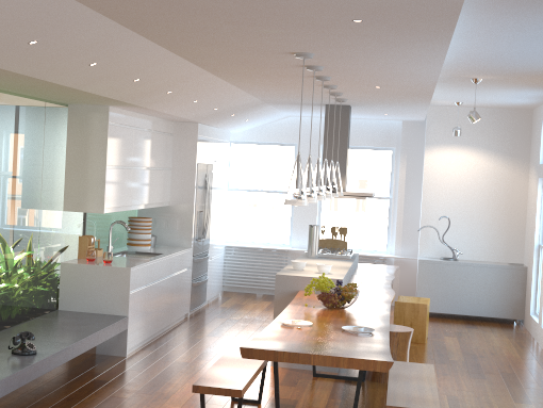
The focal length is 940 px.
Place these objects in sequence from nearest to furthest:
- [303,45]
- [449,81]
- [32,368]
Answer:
[303,45], [32,368], [449,81]

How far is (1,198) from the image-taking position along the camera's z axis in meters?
7.20

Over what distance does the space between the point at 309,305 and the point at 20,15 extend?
3.86 metres

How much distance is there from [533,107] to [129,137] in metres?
5.44

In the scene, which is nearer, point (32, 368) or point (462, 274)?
point (32, 368)

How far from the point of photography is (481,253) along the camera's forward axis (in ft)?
41.1

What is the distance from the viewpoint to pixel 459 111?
41.0 ft

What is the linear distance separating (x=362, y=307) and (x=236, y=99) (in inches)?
121

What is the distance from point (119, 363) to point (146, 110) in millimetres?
2404

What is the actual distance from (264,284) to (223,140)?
2.25 meters

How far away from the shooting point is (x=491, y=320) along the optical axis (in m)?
12.4

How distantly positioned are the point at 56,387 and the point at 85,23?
3310 mm

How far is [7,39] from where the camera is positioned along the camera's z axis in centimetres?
482

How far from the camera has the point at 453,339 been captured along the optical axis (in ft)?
35.0

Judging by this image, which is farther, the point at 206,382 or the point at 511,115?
the point at 511,115

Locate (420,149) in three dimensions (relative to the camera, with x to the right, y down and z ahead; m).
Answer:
(2.00, -0.74, 13.03)

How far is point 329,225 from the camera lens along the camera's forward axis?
528 inches

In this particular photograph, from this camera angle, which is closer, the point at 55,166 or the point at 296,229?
the point at 55,166

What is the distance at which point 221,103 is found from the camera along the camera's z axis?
32.1ft

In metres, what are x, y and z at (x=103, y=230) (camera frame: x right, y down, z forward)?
(-1.76, 0.28, 9.81)

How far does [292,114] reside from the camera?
1279 cm

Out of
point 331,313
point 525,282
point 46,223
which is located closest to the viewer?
point 331,313

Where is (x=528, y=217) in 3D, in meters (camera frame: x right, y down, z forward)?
(3.21, 0.17, 12.22)
